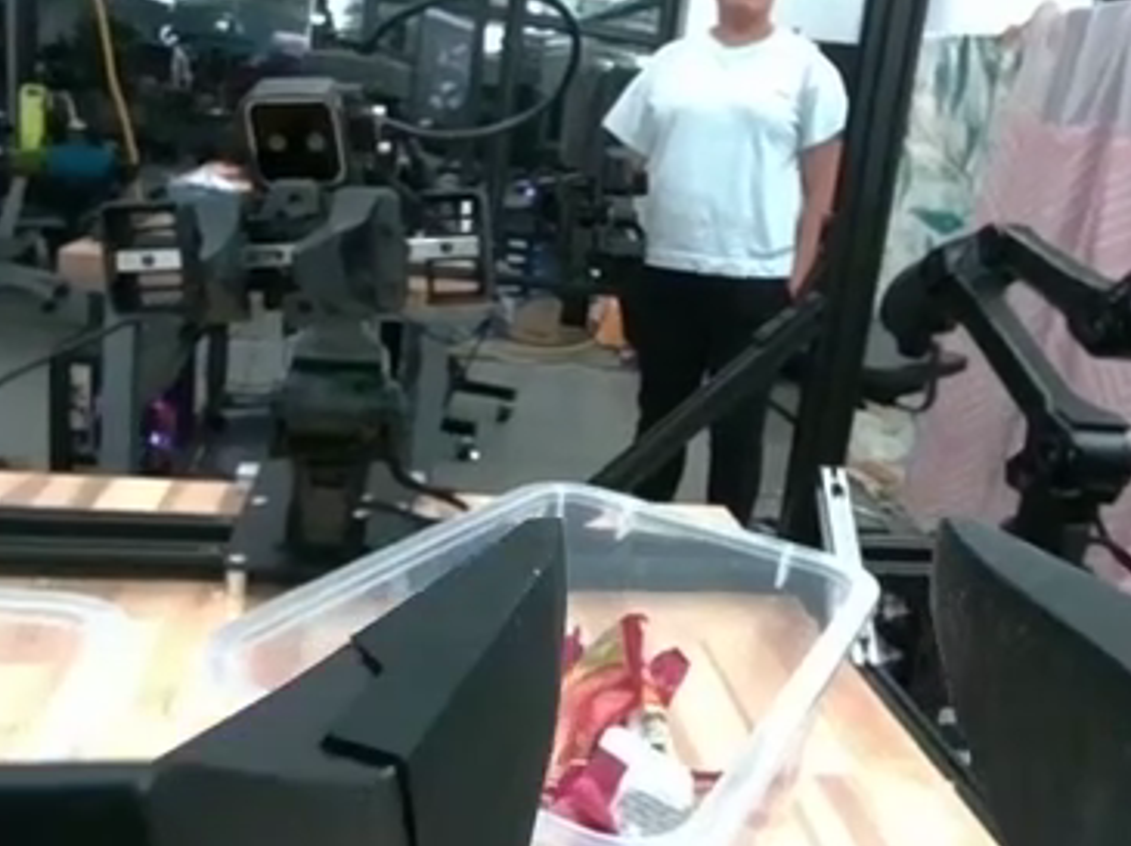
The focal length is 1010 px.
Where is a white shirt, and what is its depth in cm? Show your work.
Position in the image: (726, 106)
Opposite edges: (726, 48), (726, 274)
Apparent span = 274 - 48 = 226 px
Real span ≈ 49.4 cm
Distance from the camera = focal length × real span / apparent span = 1010 × 49.4 / 226 = 220.8 cm
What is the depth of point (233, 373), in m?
3.256
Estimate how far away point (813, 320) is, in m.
0.781
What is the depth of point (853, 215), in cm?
76.3
